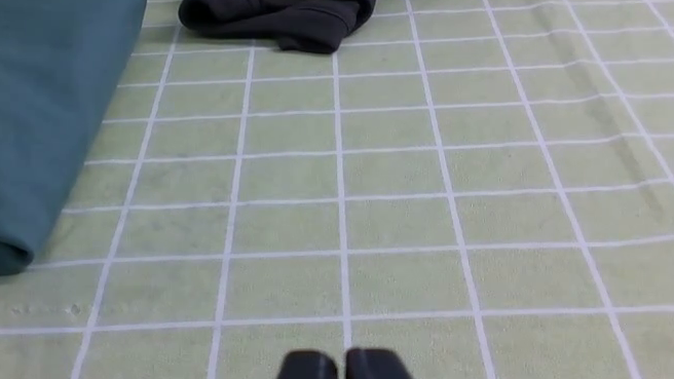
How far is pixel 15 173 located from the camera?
0.39 meters

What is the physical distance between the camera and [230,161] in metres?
0.44

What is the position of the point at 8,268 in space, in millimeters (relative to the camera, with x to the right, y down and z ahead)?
(-132, 32, 372)

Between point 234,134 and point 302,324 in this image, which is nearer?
point 302,324

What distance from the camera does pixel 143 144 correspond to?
0.46 metres

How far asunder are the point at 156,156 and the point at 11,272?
0.10m

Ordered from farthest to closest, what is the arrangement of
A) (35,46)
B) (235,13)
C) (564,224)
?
(235,13), (35,46), (564,224)

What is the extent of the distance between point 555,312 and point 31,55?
0.898 feet

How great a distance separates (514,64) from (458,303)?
203 mm

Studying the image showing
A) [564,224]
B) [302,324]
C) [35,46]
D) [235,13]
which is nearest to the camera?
[302,324]

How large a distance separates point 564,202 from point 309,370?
317 mm

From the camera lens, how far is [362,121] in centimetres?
47.0

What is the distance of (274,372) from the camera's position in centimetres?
32.6

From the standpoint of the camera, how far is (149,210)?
1.342 ft

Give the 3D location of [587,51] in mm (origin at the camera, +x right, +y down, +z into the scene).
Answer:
(140, -77, 525)

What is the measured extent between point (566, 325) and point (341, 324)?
0.08m

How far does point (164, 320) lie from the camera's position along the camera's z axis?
13.72 inches

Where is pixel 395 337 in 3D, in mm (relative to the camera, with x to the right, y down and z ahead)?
(21, 54, 341)

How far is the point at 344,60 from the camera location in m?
0.53

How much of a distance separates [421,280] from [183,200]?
117 mm

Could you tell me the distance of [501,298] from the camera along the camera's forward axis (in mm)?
358

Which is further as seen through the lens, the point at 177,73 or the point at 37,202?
the point at 177,73
